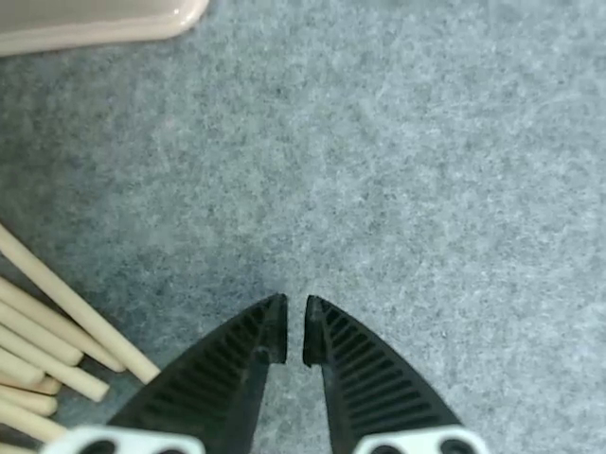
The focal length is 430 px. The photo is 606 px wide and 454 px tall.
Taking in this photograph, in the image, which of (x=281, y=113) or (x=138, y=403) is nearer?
(x=138, y=403)

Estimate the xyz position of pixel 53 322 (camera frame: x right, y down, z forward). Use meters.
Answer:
(-0.080, 0.029, 0.131)

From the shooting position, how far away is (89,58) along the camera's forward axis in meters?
0.140

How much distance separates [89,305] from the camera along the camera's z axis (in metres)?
0.134

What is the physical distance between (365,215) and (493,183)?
44mm

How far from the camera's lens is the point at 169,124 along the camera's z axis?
0.456ft

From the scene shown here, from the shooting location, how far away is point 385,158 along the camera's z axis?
140mm

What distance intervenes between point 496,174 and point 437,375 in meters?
0.068

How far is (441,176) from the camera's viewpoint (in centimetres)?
14.0

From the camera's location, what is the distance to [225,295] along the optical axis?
5.35 inches

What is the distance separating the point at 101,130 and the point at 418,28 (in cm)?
10.9

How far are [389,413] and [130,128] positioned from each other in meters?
0.115

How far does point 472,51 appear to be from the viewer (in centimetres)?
14.3

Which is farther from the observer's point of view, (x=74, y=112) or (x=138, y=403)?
(x=74, y=112)

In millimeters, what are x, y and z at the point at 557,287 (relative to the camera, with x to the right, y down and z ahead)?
(78, 19, 139)

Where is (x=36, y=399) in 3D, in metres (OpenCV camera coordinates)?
(-0.084, 0.052, 0.129)

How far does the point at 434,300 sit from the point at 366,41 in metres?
0.088

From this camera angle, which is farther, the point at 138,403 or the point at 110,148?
the point at 110,148

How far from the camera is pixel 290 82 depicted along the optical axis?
14.1 centimetres

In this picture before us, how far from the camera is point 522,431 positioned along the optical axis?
0.444 ft

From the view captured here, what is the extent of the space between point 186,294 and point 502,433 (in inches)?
4.30
